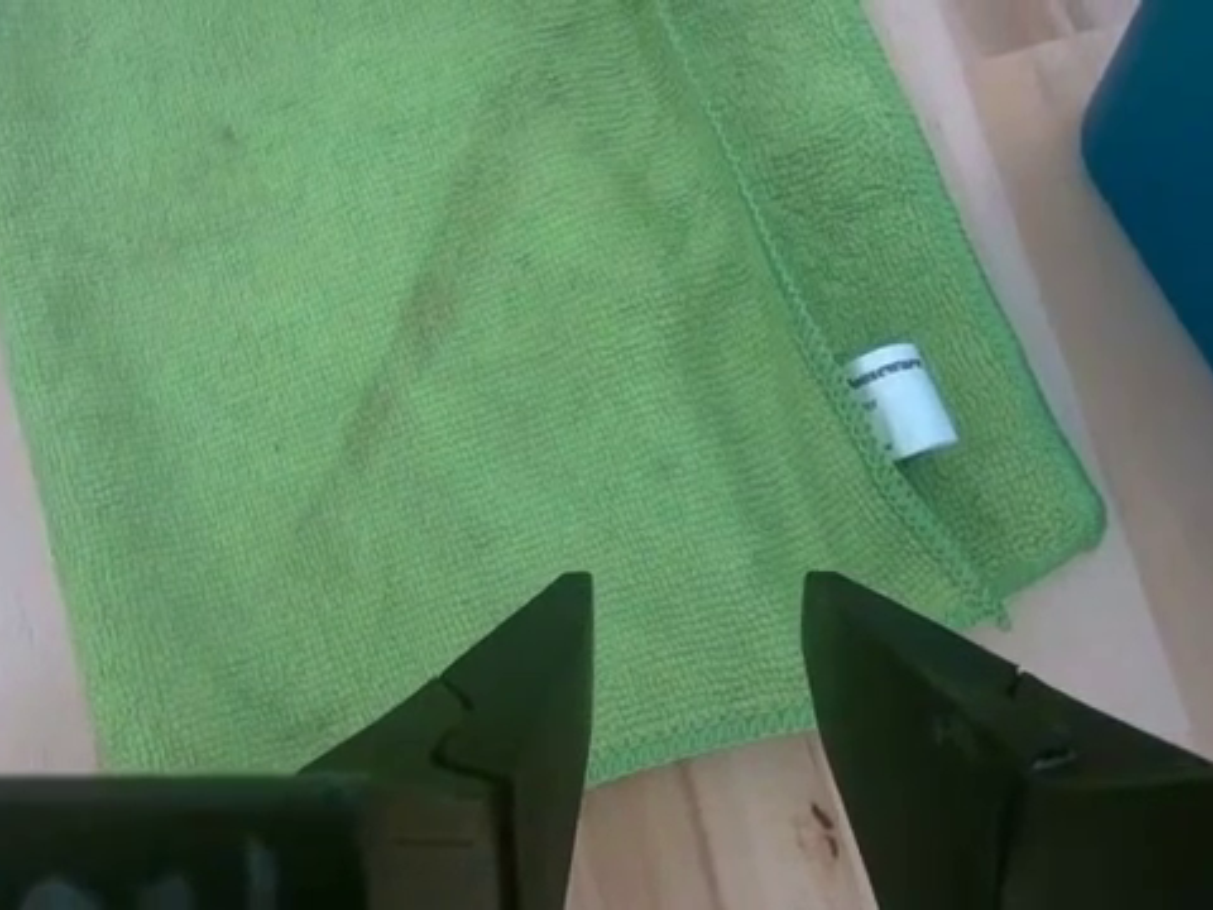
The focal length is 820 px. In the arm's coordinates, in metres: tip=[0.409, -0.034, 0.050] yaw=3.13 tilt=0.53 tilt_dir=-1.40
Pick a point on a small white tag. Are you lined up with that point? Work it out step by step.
Small white tag: at (888, 380)
Where the gripper would land: (701, 597)
Gap right in the picture: about 0.038 m
Gap up in the picture: about 0.042 m
Picture right, in the arm's axes = (cos(yaw), sin(yaw)) = (cos(3.13), sin(3.13)) = (-1.000, 0.012)
Picture up, in the arm's axes = (-sin(yaw), cos(yaw)) = (-0.012, -1.000)
Move = gap right * picture right + gap up * picture up = 0.038 * (-1.000, 0.012) + 0.042 * (-0.012, -1.000) = (-0.039, -0.042) m
Goal = tip + move = (0.409, -0.034) + (-0.039, -0.042) = (0.370, -0.076) m
Distance to move = sqrt((-0.039)^2 + (-0.042)^2) = 0.057 m
Lined up (within 0.02 m)? 0.057 >= 0.02, so no
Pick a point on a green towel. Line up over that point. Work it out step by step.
Green towel: at (451, 264)
Where the gripper would land: (701, 597)
Gap right in the picture: about -0.056 m
Gap up in the picture: about 0.074 m
Picture right, in the arm's axes = (cos(yaw), sin(yaw)) = (cos(3.13), sin(3.13)) = (-1.000, 0.012)
Picture up, in the arm's axes = (-sin(yaw), cos(yaw)) = (-0.012, -1.000)
Move = gap right * picture right + gap up * picture up = -0.056 * (-1.000, 0.012) + 0.074 * (-0.012, -1.000) = (0.055, -0.075) m
Goal = tip + move = (0.409, -0.034) + (0.055, -0.075) = (0.464, -0.109) m
Distance to move = sqrt(0.055^2 + (-0.075)^2) = 0.093 m
Lined up to begin with (within 0.02 m)? 0.093 >= 0.02, so no
